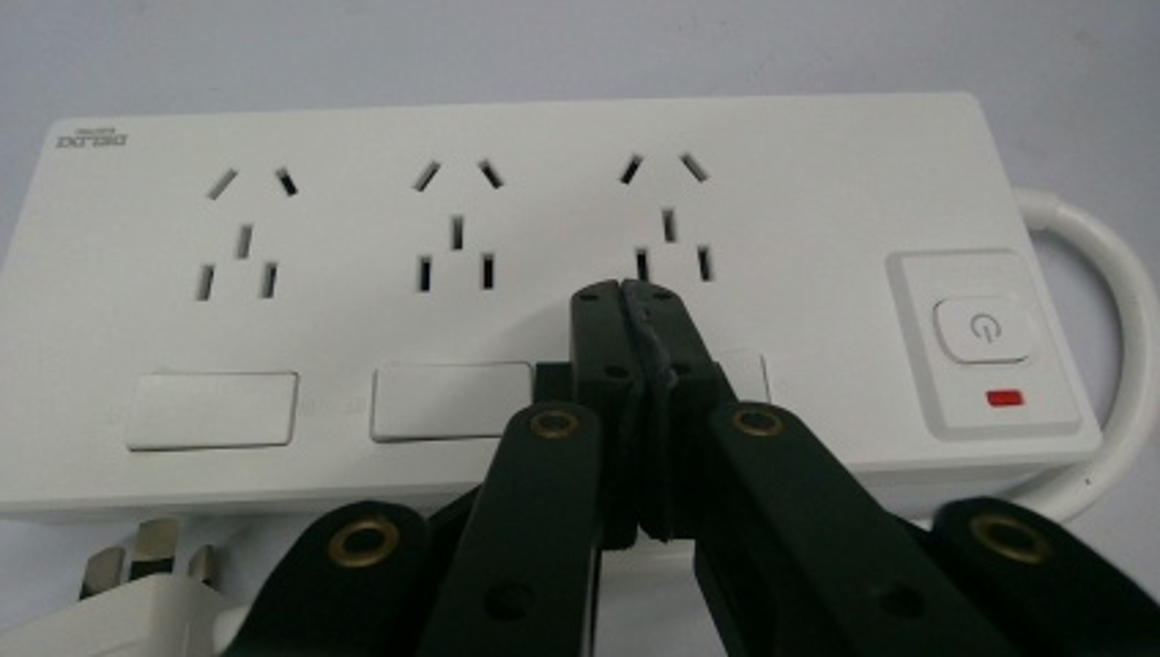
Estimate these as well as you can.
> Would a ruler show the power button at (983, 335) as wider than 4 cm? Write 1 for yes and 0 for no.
0
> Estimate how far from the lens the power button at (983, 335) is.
approx. 109 mm
